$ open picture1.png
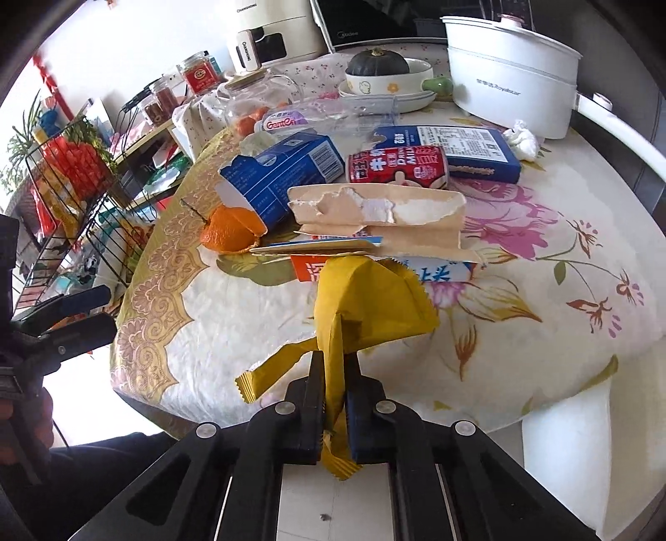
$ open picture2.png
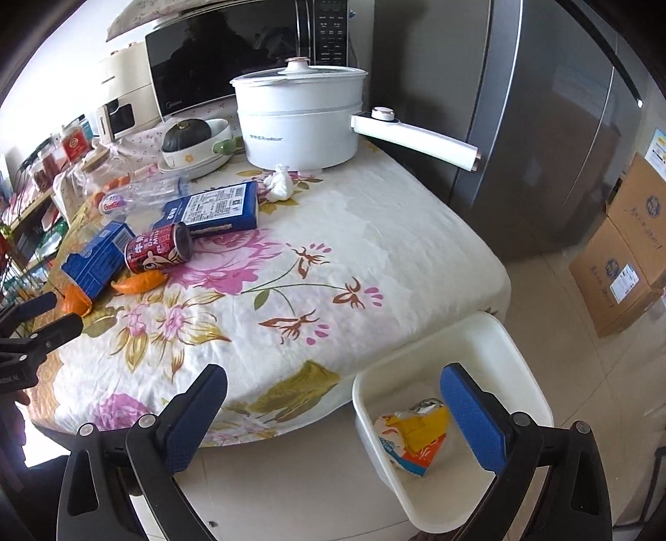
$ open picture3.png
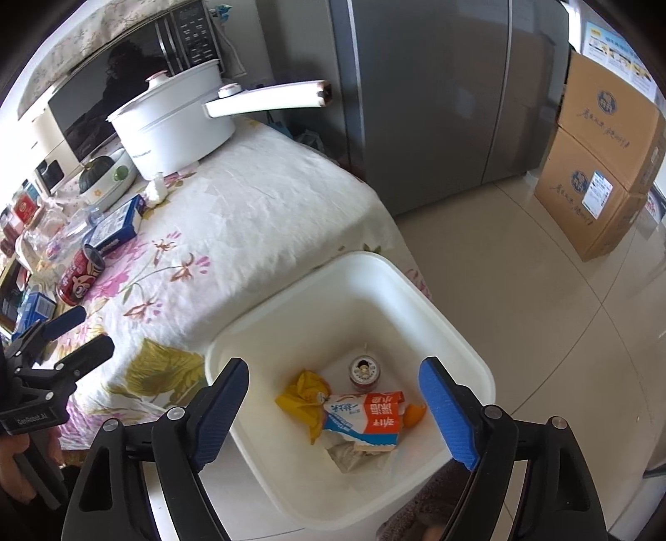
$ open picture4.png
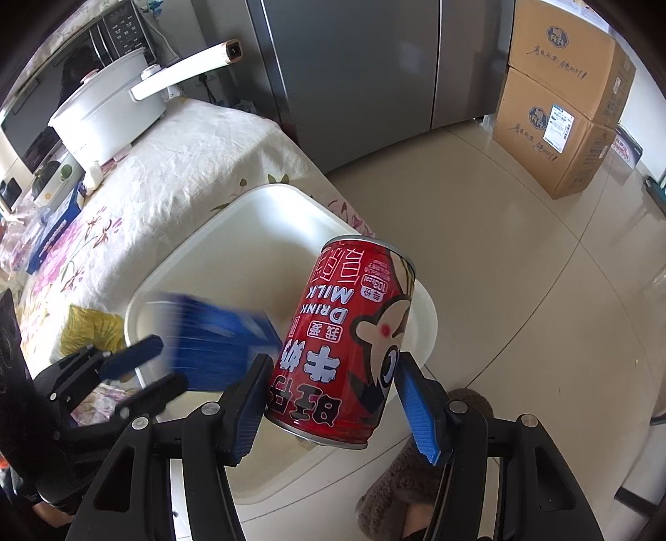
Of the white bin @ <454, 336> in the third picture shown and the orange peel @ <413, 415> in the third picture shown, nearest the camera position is the white bin.
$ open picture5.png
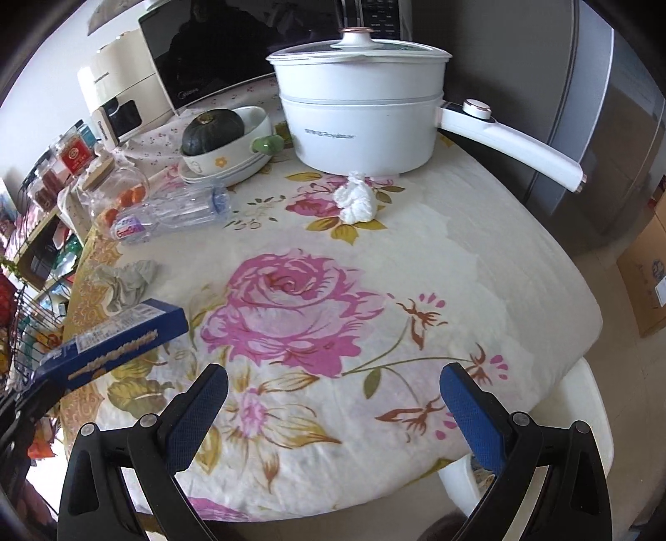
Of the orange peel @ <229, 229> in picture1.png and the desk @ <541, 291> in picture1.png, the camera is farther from the orange peel.
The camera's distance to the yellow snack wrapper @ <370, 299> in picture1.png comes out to eleven centimetres.
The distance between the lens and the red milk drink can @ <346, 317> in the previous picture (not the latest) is ten centimetres.
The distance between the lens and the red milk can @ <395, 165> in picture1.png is eighteen centimetres.
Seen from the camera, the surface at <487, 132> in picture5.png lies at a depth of twenty-two centimetres.
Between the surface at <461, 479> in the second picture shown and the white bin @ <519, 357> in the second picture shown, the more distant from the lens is the surface at <461, 479> in the second picture shown.
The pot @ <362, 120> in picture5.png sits twenty-three centimetres from the camera.
